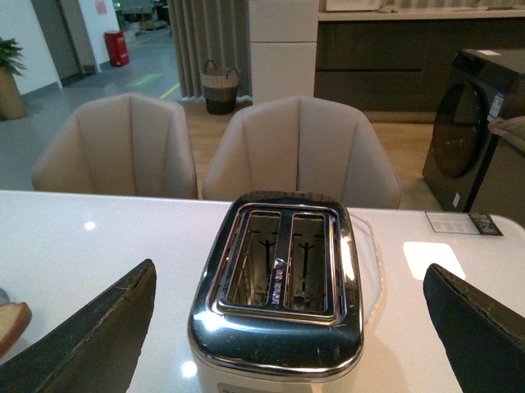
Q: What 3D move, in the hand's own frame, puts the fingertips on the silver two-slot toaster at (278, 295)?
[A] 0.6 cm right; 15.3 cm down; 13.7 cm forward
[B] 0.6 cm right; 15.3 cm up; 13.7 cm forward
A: A
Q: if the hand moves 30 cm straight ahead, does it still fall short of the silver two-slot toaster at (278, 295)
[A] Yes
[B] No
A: B
